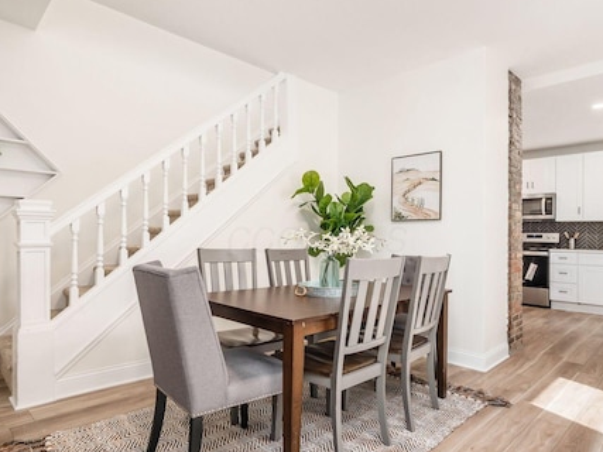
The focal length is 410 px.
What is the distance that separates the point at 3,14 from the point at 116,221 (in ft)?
5.99

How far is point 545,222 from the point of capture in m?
6.83

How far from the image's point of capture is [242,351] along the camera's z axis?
7.05 feet

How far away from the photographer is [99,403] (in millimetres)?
2635

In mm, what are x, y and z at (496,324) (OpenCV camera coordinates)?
(1751, 882, 3539)

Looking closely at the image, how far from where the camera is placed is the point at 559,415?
2437 millimetres

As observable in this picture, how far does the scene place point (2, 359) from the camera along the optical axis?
298 centimetres

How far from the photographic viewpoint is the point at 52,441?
2113 millimetres

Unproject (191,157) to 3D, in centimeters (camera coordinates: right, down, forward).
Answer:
(-122, -76, 460)

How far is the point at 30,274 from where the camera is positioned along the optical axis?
2605 millimetres

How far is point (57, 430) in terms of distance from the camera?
2256 mm

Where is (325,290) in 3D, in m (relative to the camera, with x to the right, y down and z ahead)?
(0.15, 0.39, 2.45)

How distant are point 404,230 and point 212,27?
8.33 feet

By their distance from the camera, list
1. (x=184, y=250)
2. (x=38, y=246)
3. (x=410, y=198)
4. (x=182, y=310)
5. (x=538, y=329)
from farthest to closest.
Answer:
1. (x=538, y=329)
2. (x=410, y=198)
3. (x=184, y=250)
4. (x=38, y=246)
5. (x=182, y=310)

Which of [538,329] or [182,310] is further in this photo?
[538,329]

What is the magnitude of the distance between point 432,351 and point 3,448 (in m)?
2.40

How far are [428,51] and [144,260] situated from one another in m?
2.98

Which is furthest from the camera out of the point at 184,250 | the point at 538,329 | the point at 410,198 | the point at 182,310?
the point at 538,329

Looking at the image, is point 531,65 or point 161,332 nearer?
point 161,332

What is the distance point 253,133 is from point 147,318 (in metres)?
3.22

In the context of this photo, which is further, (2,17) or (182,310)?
(2,17)

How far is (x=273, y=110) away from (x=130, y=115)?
1.44 metres

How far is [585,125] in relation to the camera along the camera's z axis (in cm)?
540
